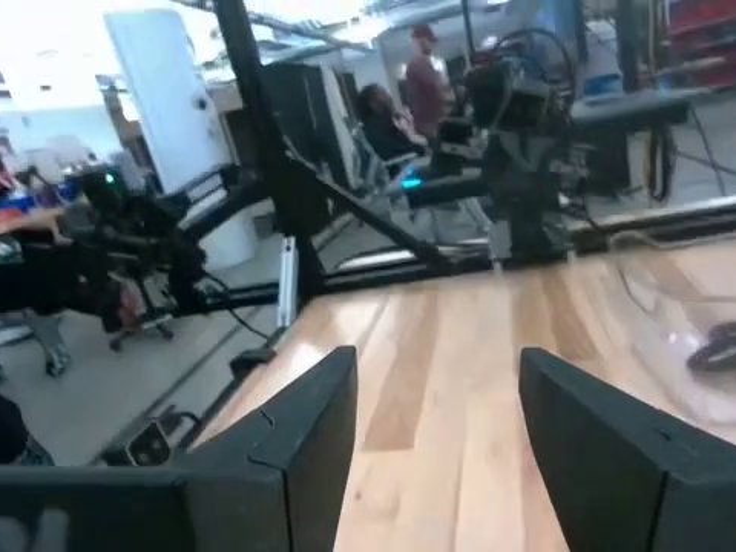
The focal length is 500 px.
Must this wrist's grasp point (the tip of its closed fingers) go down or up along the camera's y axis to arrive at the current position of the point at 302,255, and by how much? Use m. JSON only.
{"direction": "up", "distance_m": 0.053}

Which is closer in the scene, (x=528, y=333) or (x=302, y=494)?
(x=302, y=494)

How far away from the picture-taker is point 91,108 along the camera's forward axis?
4622 mm

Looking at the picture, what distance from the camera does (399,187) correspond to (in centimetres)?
130.6

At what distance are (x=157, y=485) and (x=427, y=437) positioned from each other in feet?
1.347

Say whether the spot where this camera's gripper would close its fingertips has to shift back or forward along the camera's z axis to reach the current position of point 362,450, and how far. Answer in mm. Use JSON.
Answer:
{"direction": "forward", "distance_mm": 320}

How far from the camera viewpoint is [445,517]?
0.336m

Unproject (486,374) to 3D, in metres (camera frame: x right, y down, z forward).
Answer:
(0.118, 0.098, 0.488)

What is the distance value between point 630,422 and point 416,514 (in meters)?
0.313

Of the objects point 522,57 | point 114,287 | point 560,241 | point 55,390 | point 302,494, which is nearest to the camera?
point 302,494

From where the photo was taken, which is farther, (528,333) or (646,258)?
(646,258)

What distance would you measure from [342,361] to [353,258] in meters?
0.858

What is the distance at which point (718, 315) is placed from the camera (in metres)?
0.480

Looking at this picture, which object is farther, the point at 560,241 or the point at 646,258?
the point at 560,241

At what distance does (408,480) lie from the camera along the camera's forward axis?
0.378 meters

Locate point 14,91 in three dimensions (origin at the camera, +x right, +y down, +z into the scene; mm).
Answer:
(-3065, -1606, 4433)

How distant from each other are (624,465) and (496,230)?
2.331ft

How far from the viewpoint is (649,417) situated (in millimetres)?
69

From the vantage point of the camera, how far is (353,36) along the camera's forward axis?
410.7 centimetres

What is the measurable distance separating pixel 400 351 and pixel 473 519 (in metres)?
0.265

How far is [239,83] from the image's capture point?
0.734m

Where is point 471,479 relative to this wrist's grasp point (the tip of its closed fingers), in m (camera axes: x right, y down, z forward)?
(0.061, 0.131, 0.254)

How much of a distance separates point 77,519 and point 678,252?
0.753 metres

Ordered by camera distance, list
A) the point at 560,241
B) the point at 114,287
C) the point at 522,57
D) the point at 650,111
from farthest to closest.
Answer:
the point at 650,111 > the point at 114,287 > the point at 560,241 > the point at 522,57

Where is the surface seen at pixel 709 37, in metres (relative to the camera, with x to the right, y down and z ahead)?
(2.672, -1.869, 3.744)

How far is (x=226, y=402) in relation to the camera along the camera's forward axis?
0.570 meters

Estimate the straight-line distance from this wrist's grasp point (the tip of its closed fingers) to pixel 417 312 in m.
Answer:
0.574
